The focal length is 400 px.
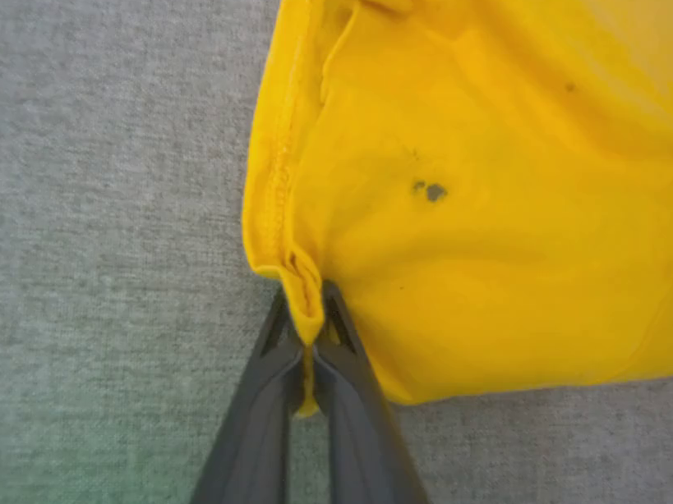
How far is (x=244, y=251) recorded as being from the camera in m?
0.099

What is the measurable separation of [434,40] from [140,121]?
0.093 meters

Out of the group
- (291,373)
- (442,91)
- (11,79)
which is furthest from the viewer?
(442,91)

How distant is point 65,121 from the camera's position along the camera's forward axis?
0.095 meters

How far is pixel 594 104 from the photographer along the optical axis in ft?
0.405

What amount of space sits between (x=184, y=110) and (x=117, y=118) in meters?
0.017

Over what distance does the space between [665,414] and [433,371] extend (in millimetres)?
83

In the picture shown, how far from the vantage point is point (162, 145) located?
0.328 ft

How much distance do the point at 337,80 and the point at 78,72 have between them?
68mm

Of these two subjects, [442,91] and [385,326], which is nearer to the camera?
[385,326]

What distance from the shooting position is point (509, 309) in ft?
0.351

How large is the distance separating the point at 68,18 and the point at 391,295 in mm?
114

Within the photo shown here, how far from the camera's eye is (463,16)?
0.127 meters

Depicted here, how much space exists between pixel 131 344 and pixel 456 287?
79mm

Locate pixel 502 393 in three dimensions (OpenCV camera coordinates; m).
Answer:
(0.044, 0.038, 0.111)

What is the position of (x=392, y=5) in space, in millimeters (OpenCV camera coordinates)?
(17, -77, 122)

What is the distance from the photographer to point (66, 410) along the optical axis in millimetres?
83

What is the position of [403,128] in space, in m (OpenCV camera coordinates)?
(0.018, -0.034, 0.112)

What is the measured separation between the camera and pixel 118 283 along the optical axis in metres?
0.090

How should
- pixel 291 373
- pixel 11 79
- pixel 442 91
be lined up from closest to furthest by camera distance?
pixel 291 373 → pixel 11 79 → pixel 442 91

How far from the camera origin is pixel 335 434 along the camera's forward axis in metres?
0.066

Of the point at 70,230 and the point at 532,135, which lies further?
the point at 532,135

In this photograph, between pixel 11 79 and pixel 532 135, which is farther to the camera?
pixel 532 135
